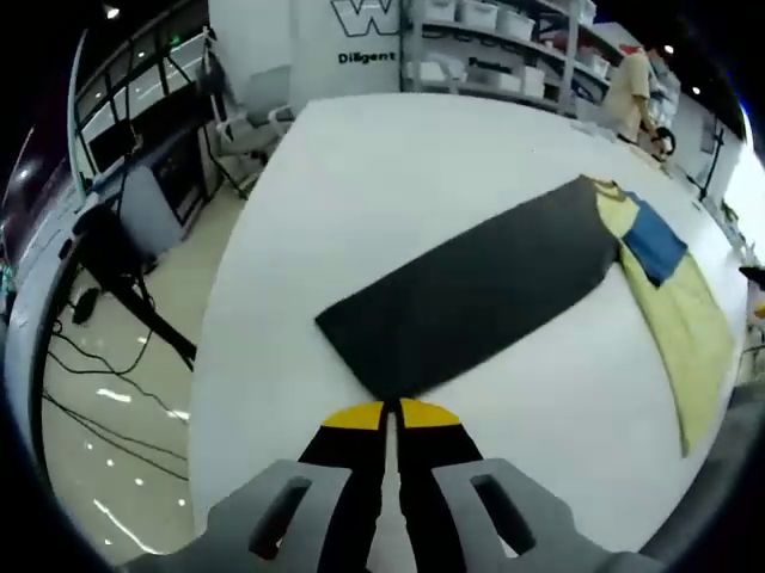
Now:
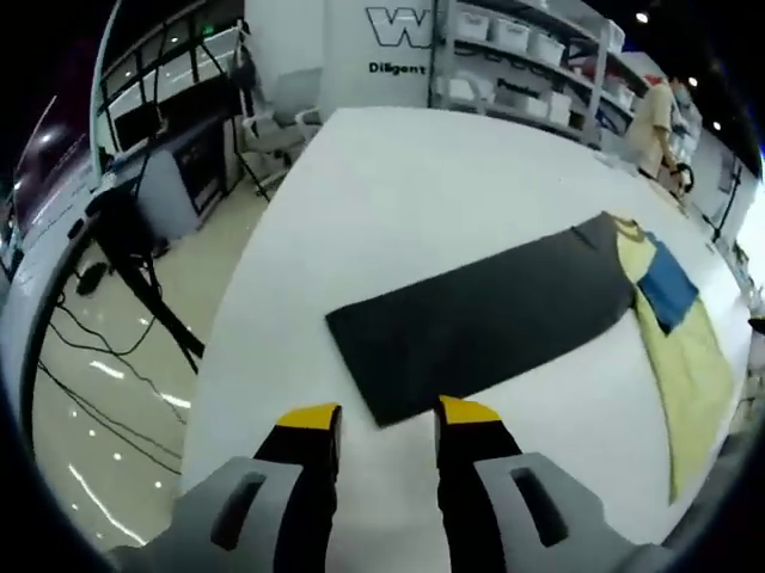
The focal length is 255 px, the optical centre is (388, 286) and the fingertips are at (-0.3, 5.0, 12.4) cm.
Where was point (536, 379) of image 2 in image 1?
[530, 345]
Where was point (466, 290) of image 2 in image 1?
[450, 267]
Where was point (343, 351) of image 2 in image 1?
[338, 349]
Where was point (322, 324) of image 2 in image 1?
[312, 326]
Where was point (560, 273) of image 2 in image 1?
[539, 238]
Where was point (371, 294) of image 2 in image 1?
[357, 287]
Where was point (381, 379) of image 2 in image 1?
[376, 368]
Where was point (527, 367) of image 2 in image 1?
[520, 335]
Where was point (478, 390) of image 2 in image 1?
[474, 365]
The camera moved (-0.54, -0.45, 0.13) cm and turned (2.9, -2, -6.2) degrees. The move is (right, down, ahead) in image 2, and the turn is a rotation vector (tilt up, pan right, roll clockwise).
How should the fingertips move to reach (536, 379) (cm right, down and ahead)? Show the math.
Same point in image 1: (530, 345)
Lens distortion: too large to triangulate
Depth by eye ≈ 14.9 cm
Right of the camera ≈ 10.5 cm
Down from the camera ≈ 6.6 cm
Offset = (right, down, depth) - fingertips = (10.5, 6.6, 14.9) - (-0.3, 5.0, 12.4) = (10.8, 1.6, 2.5) cm
Between the fingers? no
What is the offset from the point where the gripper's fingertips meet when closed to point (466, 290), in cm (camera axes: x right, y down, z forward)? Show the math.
Same point in image 1: (450, 267)
Lens distortion: small
With the camera's turn undone = (450, 267) rotated by (-2.9, 2, 6.2) degrees = (460, 287)
Shift in x = 460 - 466 = -6 px, too small to triangulate
Depth by eye ≈ 20.0 cm
Right of the camera ≈ 6.4 cm
Down from the camera ≈ 0.4 cm
Offset = (right, down, depth) - fingertips = (6.4, 0.4, 20.0) - (-0.3, 5.0, 12.4) = (6.7, -4.6, 7.6) cm
Between the fingers? no
